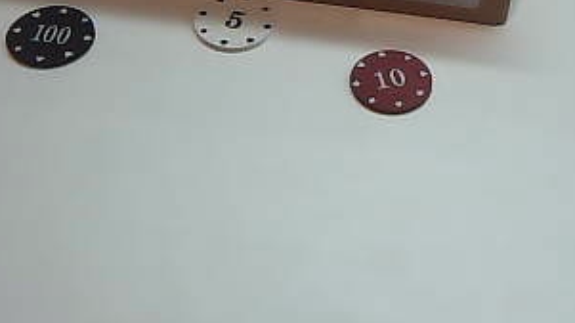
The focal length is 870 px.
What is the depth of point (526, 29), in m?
0.437
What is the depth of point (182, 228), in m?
0.348
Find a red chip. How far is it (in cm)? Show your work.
Position in the image: (390, 81)
Edges: (350, 82), (430, 82)
Size in pixels = 430 − 350 = 80 px
Physical size ≈ 3.8 cm
Depth = focal length × physical size / size in pixels = 870 × 3.8 / 80 = 41.3 cm
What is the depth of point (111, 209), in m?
0.352
